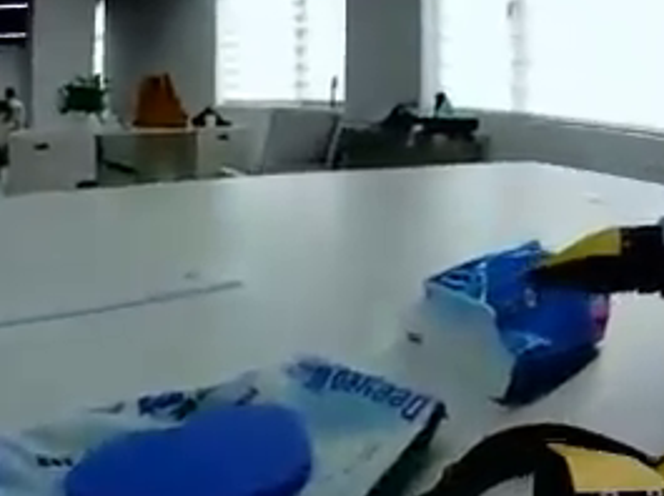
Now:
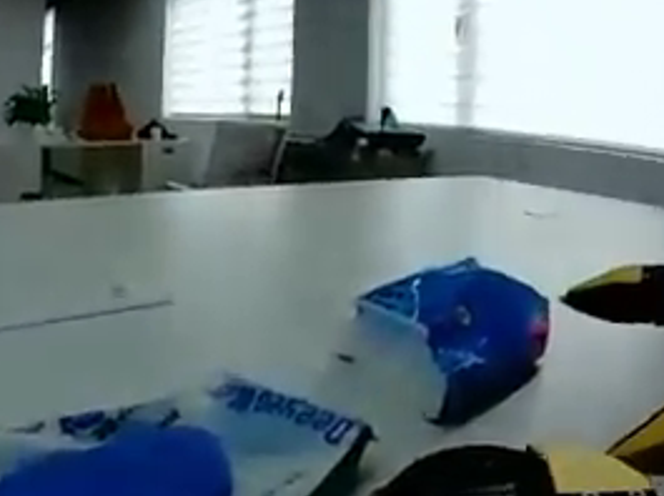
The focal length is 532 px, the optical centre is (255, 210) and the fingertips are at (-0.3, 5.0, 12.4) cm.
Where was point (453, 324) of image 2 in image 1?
[520, 306]
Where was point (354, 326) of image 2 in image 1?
[423, 308]
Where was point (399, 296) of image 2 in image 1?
[466, 278]
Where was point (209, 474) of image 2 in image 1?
[290, 450]
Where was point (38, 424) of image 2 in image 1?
[118, 405]
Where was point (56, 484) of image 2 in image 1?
[138, 462]
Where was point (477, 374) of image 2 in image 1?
[542, 355]
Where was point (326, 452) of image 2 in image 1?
[403, 428]
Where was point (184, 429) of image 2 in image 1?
[263, 407]
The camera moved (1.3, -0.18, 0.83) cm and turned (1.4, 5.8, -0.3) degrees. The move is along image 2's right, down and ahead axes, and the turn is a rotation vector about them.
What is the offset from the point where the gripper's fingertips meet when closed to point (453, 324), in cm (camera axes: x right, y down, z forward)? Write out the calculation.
Same point in image 1: (520, 306)
Lens distortion: too large to triangulate
Depth by eye ≈ 30.7 cm
Right of the camera ≈ 12.2 cm
Down from the camera ≈ 7.1 cm
From the fingertips = (right, down, depth) − fingertips = (12.2, 7.1, 30.7) − (-0.3, 5.0, 12.4) = (12.5, 2.1, 18.3) cm
Between the fingers? no
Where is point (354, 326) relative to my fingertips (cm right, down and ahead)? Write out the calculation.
Same point in image 1: (423, 308)
Lens distortion: too large to triangulate
Depth by eye ≈ 34.1 cm
Right of the camera ≈ 6.5 cm
Down from the camera ≈ 7.7 cm
From the fingertips = (right, down, depth) − fingertips = (6.5, 7.7, 34.1) − (-0.3, 5.0, 12.4) = (6.8, 2.7, 21.7) cm
Between the fingers? no
